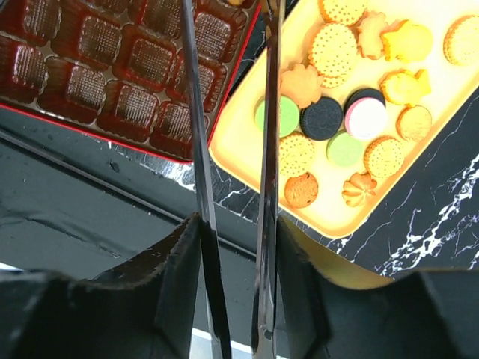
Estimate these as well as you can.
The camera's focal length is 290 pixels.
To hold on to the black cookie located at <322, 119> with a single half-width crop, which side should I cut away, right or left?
Left.
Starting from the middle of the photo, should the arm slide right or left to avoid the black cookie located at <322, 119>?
Left.
